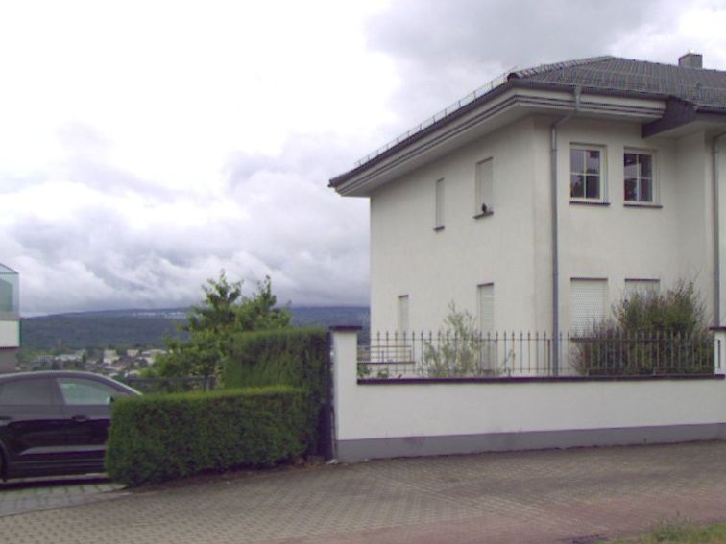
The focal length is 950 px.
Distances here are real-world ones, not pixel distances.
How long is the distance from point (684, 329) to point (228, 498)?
11.4m

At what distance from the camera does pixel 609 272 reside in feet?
68.3

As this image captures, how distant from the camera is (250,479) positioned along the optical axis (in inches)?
466

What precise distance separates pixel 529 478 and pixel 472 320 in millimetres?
11847

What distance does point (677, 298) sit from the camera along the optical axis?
18733 mm

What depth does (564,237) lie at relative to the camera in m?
20.5

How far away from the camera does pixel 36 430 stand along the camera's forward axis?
43.0ft

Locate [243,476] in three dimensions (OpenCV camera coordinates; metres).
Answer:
(-1.49, 2.48, 11.96)

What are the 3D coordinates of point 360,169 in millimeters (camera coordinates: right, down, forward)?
(-32, -2926, 28861)

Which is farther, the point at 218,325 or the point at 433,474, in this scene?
the point at 218,325

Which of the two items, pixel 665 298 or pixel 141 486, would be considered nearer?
pixel 141 486

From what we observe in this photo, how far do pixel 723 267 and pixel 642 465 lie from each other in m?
9.49

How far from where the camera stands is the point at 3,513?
9.44 m

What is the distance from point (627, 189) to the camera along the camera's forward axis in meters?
21.1

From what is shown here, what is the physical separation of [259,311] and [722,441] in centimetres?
1700

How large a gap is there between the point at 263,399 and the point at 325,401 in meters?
1.39

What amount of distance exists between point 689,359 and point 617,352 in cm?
138

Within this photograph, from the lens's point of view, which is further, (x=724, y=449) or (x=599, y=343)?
(x=599, y=343)

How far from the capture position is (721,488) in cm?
1054

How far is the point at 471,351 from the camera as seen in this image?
21.0 meters

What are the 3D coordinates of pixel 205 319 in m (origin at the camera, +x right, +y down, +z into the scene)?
(-4.72, 1.41, 29.12)

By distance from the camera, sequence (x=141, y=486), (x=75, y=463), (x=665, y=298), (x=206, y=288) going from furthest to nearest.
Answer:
1. (x=206, y=288)
2. (x=665, y=298)
3. (x=75, y=463)
4. (x=141, y=486)

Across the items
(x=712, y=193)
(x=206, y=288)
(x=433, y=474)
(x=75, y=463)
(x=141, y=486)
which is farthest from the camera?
(x=206, y=288)
